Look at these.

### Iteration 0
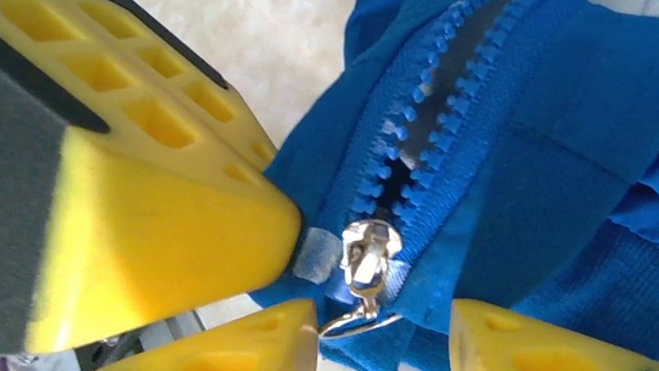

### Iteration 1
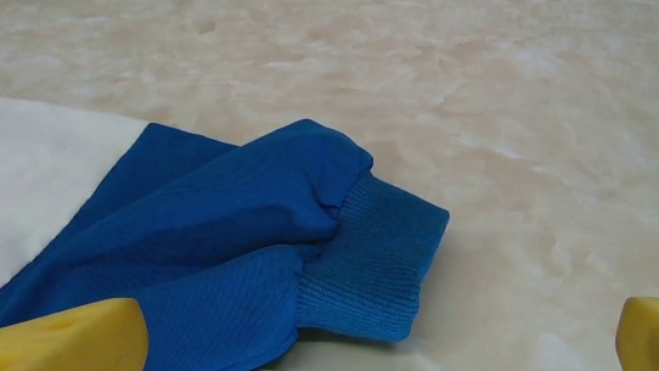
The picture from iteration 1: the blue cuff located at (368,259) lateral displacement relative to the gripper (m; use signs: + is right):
-0.005
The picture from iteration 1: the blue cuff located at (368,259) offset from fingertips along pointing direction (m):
0.068
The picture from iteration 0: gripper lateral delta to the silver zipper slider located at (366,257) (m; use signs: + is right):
-0.003
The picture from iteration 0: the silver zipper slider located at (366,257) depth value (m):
0.083
